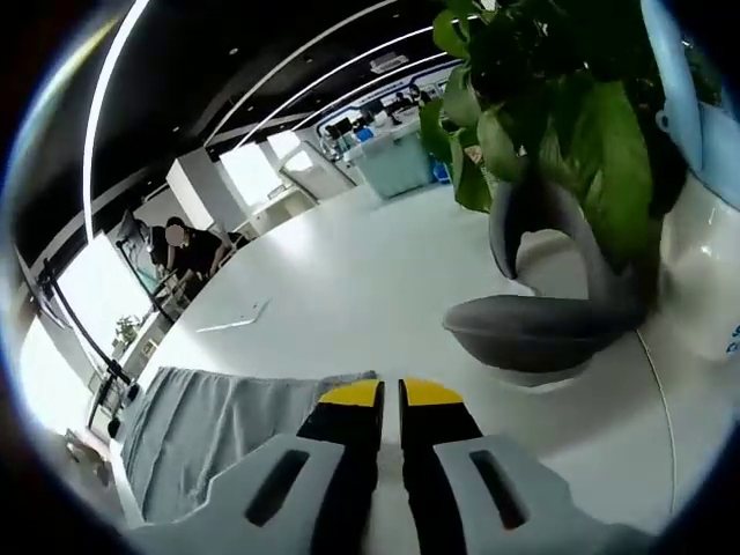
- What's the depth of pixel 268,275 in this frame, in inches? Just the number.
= 19.8
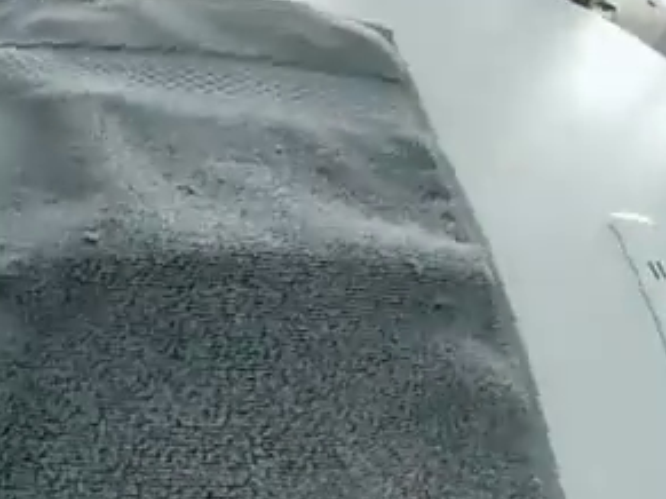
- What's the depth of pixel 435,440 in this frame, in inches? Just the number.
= 5.1
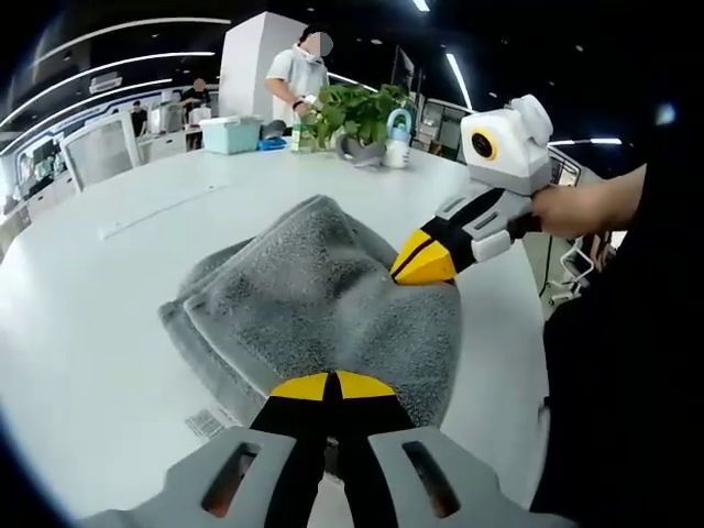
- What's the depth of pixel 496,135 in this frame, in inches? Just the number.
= 5.0
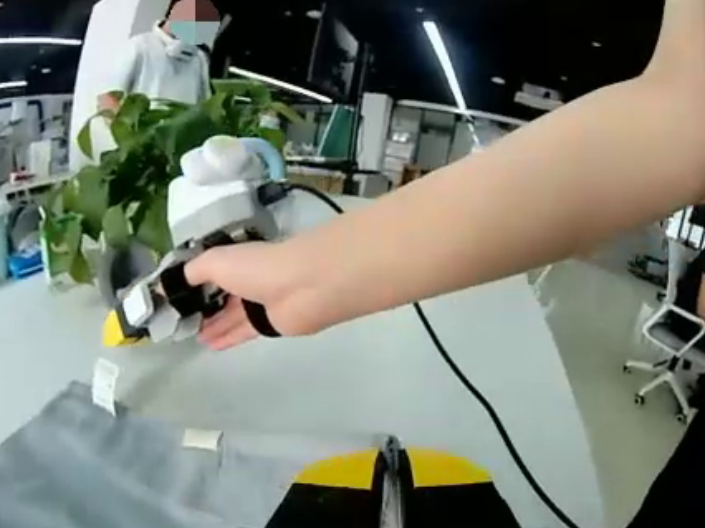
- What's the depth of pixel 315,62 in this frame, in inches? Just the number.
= 49.8
